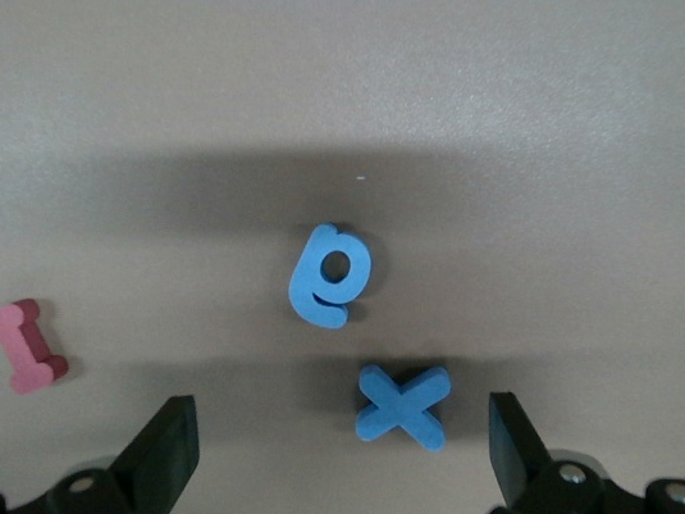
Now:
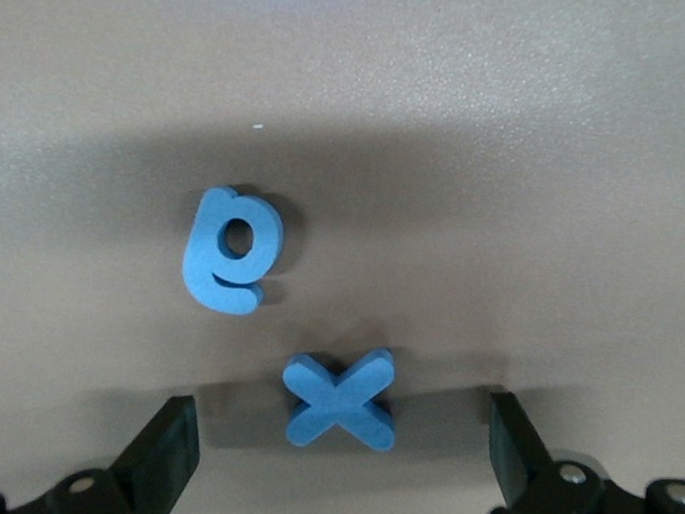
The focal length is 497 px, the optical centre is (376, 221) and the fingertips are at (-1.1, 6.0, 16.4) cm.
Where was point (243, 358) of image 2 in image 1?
[327, 362]
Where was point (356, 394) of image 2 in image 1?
[417, 402]
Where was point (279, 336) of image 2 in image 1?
[359, 347]
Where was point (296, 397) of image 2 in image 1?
[367, 399]
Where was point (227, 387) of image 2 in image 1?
[311, 384]
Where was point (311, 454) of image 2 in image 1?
[372, 448]
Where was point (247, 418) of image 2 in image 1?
[324, 411]
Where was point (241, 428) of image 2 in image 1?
[318, 419]
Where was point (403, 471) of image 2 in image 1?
[442, 464]
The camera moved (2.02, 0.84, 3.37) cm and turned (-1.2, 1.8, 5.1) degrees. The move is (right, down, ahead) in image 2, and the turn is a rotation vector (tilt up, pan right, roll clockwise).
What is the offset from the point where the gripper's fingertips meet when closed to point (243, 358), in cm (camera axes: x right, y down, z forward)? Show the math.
Match in image 1: (327, 362)
Lens distortion: small
Without the rotation = (327, 362) rotated by (1.2, -1.8, -5.1) degrees = (324, 356)
Disparity in x = 324 - 243 = 81 px
Pixels from centre = 324 - 376 = -52 px
Depth = (focal length * move right - pixels from centre * move ahead) / disparity = (497 * 2.02 - (-52) * 3.37) / 81 = (1003.94 - (-175.24)) / 81 = 1179.18 / 81 = 14.6 cm
Right of the camera = (x - centre x) * depth / focal length = (243 - 376) * 14.6 / 497 = -3.9 cm
Down from the camera = (y - centre y) * depth / focal length = (358 - 221) * 14.6 / 497 = 4.0 cm
From the fingertips = (right, down, depth) - fingertips = (-3.9, 4.0, 14.6) - (-1.1, 6.0, 16.4) = (-2.8, -2.0, -1.8) cm
Between the fingers? no
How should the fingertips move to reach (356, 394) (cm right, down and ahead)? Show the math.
Match in image 1: (417, 402)
Lens distortion: small
Without the rotation = (417, 402) rotated by (1.2, -1.8, -5.1) degrees = (416, 386)
Disparity in x = 416 - 356 = 60 px
Pixels from centre = 416 - 376 = 40 px
Depth = (focal length * move right - pixels from centre * move ahead) / disparity = (497 * 2.02 - 40 * 3.37) / 60 = (1003.94 - 134.8) / 60 = 869.14 / 60 = 14.5 cm
Right of the camera = (x - centre x) * depth / focal length = (356 - 376) * 14.5 / 497 = -0.6 cm
Down from the camera = (y - centre y) * depth / focal length = (394 - 221) * 14.5 / 497 = 5.0 cm
From the fingertips = (right, down, depth) - fingertips = (-0.6, 5.0, 14.5) - (-1.1, 6.0, 16.4) = (0.5, -1.0, -1.9) cm
Between the fingers? maybe
